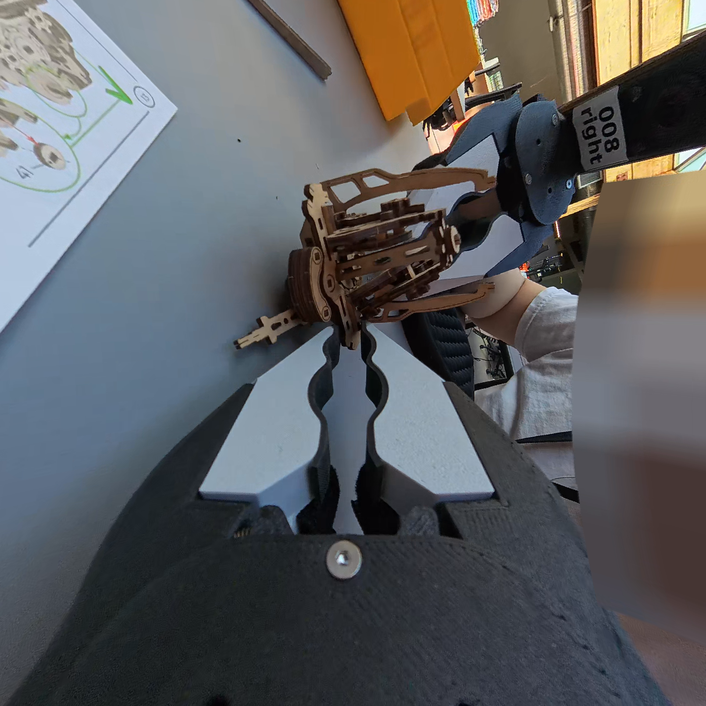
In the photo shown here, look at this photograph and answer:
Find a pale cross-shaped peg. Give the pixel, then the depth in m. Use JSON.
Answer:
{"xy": [263, 330], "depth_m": 0.119}

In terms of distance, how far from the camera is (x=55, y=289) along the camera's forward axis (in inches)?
2.96

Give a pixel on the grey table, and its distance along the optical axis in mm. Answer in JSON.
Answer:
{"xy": [172, 267], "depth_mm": 101}

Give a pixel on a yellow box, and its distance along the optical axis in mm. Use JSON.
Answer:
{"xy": [412, 49], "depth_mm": 290}

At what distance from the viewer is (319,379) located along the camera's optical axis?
0.099 metres

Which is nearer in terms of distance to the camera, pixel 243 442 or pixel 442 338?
pixel 243 442

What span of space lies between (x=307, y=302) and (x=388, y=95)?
13.17 inches

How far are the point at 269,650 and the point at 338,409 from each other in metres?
0.122

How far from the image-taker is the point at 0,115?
73mm

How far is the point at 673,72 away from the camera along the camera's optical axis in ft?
0.443

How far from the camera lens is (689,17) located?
3.951 metres

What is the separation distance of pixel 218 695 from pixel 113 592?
0.087ft

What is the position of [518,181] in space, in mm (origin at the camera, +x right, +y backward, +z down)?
(103, -184, -107)

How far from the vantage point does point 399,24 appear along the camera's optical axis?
28.2 cm

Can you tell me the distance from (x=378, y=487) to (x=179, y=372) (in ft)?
0.235

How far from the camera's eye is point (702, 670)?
196mm

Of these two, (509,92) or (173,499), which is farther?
(509,92)

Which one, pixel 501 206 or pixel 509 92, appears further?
pixel 509 92

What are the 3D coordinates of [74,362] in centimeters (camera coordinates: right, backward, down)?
(-7.1, -7.5, 0.2)

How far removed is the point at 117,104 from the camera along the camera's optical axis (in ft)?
0.317
